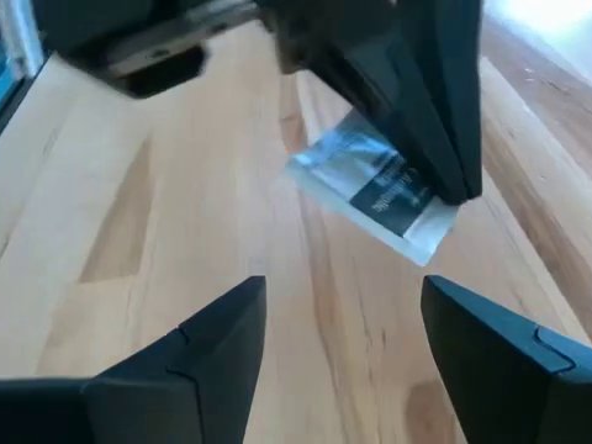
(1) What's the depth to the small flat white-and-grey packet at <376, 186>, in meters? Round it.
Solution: ~0.13 m
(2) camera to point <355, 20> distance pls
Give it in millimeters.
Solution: ~106 mm
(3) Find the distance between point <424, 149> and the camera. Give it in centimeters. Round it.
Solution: ~12 cm
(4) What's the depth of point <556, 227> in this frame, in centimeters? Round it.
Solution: ~17 cm
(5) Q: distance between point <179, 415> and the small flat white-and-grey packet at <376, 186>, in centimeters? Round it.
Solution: ~9 cm
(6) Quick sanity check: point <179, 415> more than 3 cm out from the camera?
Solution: yes
